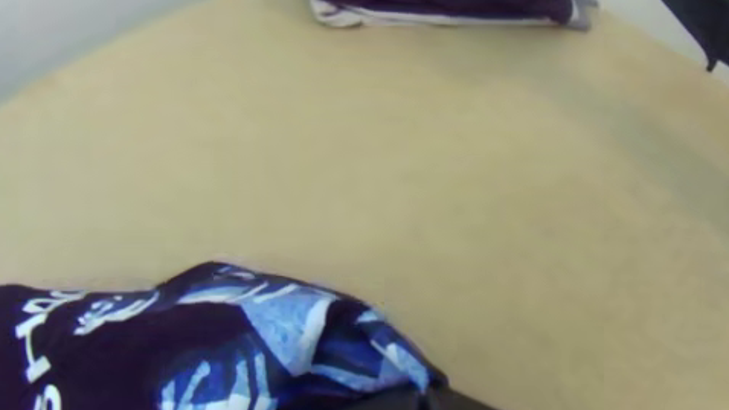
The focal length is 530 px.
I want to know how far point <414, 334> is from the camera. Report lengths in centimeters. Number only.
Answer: 30.2
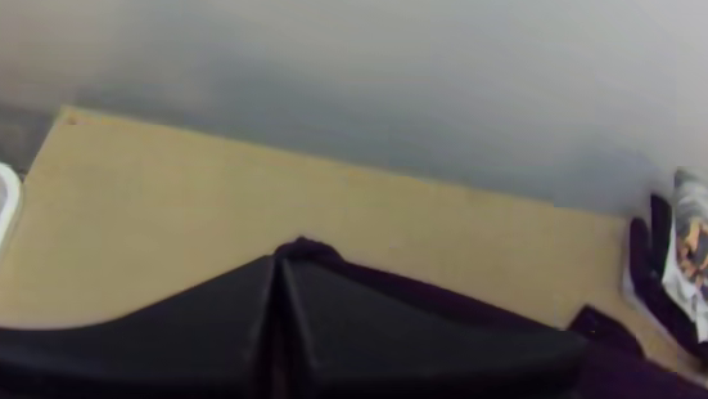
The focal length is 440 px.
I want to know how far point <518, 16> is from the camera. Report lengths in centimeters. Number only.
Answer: 54.2
